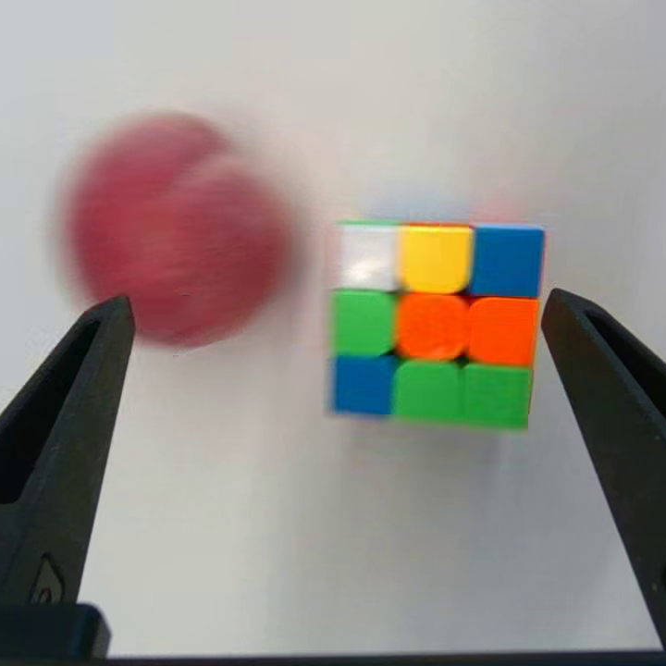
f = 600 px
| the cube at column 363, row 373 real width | 0.016 m. |
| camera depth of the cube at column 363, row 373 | 0.169 m. |
